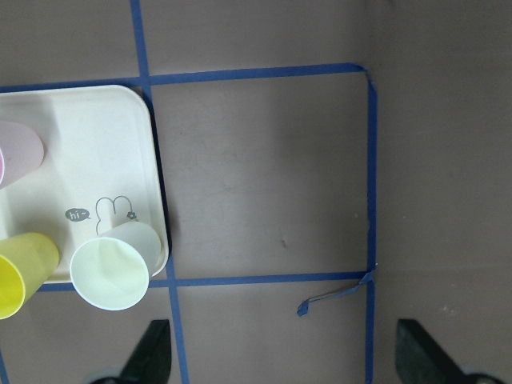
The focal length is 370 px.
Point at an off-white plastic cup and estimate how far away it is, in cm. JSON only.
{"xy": [113, 267], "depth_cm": 42.6}
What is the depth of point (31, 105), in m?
0.399
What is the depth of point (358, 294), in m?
0.449
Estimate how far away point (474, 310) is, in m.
0.453
